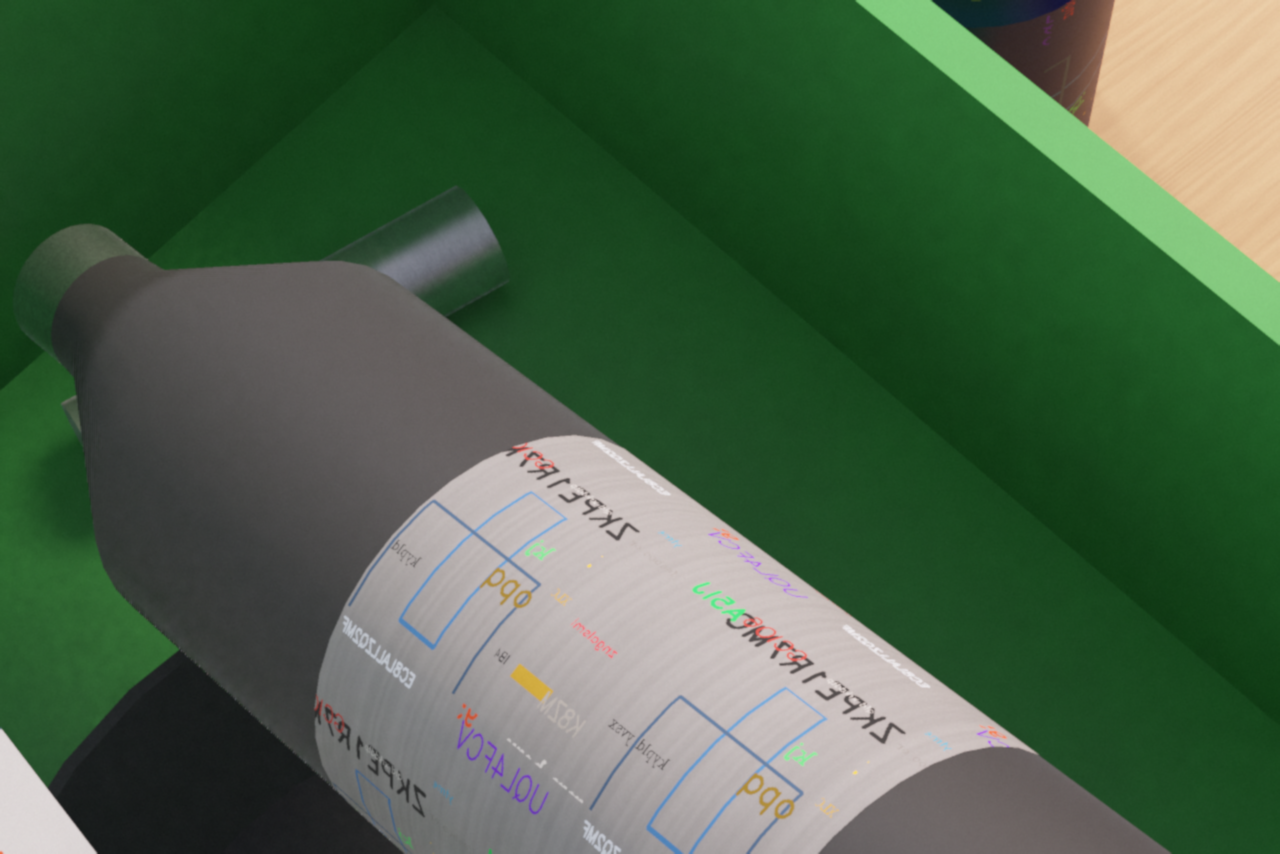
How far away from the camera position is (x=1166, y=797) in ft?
2.667

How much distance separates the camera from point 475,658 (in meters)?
0.631

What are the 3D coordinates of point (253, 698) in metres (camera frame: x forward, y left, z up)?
(0.683, 0.076, -0.053)

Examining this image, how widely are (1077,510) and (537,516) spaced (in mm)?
210

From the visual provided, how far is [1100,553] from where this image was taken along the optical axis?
826 millimetres

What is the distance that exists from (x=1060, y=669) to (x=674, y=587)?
0.220m

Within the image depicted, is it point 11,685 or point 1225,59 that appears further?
point 1225,59

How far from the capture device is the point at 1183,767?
816 mm

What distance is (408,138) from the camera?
0.885 meters

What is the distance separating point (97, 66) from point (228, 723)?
15.1 cm

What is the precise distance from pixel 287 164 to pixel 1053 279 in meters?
0.234

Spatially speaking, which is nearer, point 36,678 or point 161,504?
point 161,504

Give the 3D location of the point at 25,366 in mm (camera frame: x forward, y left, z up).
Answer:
(861, 152, 15)

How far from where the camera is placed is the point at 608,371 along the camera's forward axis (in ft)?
2.816

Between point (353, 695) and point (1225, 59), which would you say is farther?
point (1225, 59)

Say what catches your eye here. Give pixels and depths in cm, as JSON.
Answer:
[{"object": "bottle", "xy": [492, 590], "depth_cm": 63.6}]

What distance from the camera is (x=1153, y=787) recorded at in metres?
0.814

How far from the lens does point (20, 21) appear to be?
0.748 m
